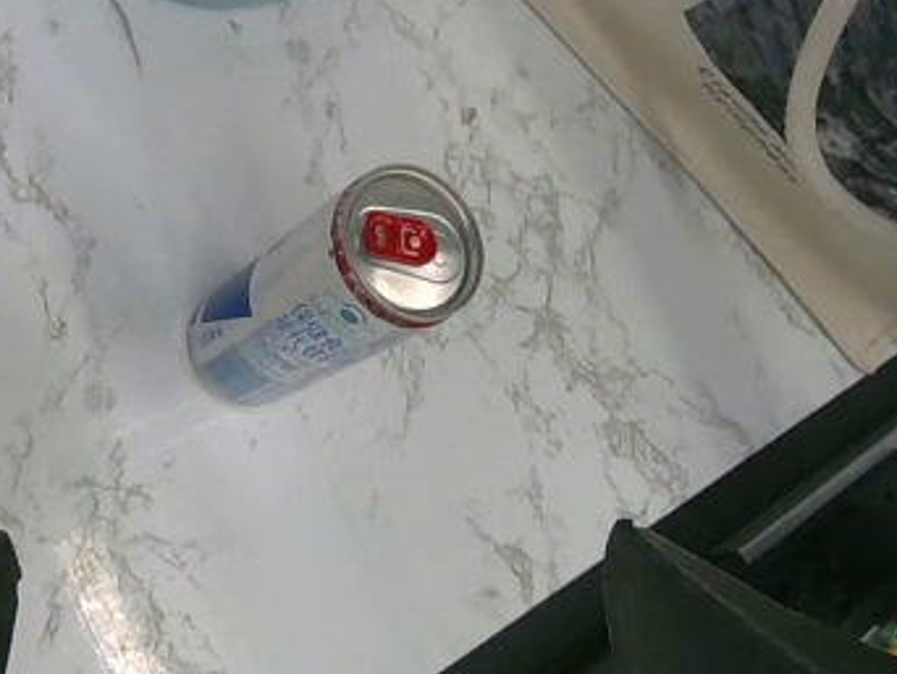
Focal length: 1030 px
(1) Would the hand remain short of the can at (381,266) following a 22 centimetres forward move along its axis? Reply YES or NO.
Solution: NO
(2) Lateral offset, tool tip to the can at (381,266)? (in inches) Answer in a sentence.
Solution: The lateral shift required before the jaws line up with the can at (381,266) is 0.9 inches to the right.
